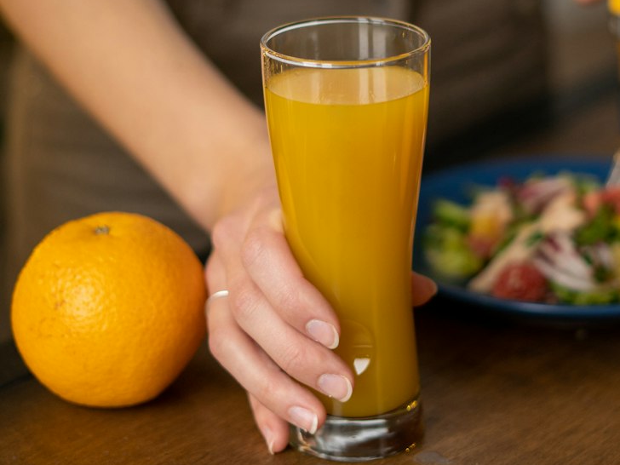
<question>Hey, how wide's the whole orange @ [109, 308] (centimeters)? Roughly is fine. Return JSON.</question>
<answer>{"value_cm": 8}</answer>
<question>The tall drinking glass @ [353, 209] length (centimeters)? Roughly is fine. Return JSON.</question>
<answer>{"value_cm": 18}</answer>
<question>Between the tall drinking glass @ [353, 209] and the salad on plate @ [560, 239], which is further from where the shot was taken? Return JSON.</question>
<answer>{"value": "salad on plate"}</answer>
